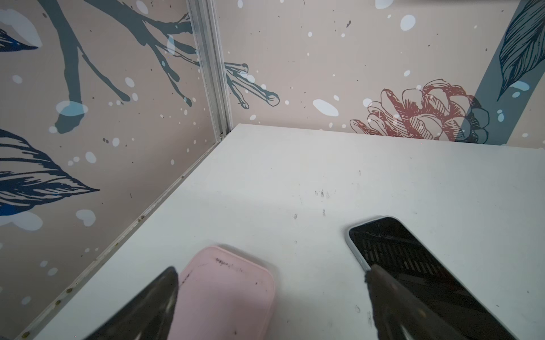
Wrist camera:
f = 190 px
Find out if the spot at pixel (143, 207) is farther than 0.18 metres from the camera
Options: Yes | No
Yes

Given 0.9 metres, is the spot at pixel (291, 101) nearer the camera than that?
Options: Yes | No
Yes

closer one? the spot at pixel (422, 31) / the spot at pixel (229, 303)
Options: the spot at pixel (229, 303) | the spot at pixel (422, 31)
the spot at pixel (229, 303)

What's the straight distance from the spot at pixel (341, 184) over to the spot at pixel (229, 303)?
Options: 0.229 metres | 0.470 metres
0.229 metres

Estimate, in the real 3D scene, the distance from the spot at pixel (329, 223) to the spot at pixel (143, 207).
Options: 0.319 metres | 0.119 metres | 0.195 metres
0.319 metres

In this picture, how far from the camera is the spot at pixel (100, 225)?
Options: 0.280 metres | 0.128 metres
0.280 metres

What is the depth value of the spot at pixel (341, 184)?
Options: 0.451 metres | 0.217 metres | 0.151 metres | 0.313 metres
0.313 metres

